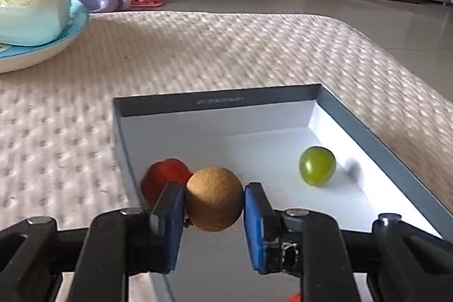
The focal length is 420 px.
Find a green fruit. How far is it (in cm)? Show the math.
Position in the image: (316, 166)
Edge pixels: (312, 187), (320, 146)
Apparent span = √((320 − 312)² + (187 − 146)²) = 42 px
Real span ≈ 2.9 cm
Distance from the camera = focal length × real span / apparent span = 420 × 2.9 / 42 = 29.0 cm
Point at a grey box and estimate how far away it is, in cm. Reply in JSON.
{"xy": [216, 100], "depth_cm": 31.1}
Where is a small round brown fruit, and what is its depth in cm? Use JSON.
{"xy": [214, 199], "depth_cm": 13.1}
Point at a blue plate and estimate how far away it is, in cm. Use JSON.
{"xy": [2, 61], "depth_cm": 32.9}
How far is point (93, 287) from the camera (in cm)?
6.6
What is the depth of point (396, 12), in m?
2.63
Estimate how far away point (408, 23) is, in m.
2.45
